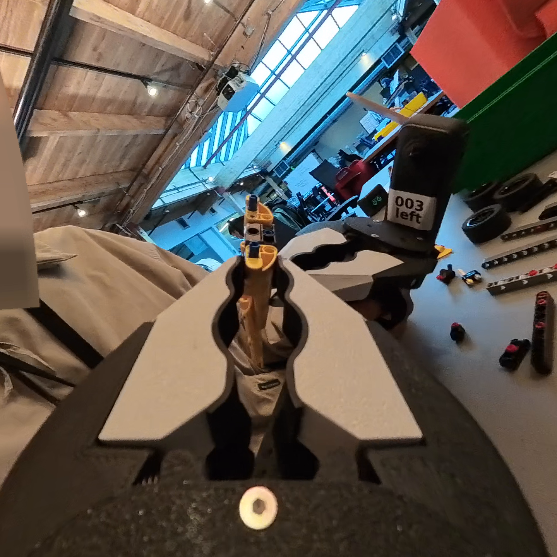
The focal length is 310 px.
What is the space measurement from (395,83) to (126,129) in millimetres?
3814

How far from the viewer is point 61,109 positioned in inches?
138.68

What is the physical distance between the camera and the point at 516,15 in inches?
21.55

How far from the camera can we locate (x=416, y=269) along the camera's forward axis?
0.689ft

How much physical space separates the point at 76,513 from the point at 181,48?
4861 mm

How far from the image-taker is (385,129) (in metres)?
3.720

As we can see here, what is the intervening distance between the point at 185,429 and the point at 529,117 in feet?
1.793

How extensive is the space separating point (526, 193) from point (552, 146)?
0.443ft

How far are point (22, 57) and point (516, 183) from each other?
3863 mm

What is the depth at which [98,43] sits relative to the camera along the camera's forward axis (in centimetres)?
324.6

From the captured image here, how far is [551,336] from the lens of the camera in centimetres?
20.6

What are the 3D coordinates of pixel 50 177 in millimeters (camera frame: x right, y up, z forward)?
(-3028, 1320, 4056)

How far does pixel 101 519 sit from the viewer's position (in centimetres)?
4.5

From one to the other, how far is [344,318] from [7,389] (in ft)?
0.919

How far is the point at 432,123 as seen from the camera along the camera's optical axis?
222 millimetres

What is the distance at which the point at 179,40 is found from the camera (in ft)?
13.004

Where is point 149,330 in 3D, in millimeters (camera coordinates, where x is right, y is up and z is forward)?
(-38, -16, 89)

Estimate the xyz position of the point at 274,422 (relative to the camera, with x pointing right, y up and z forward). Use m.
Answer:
(-0.005, -0.151, 0.317)
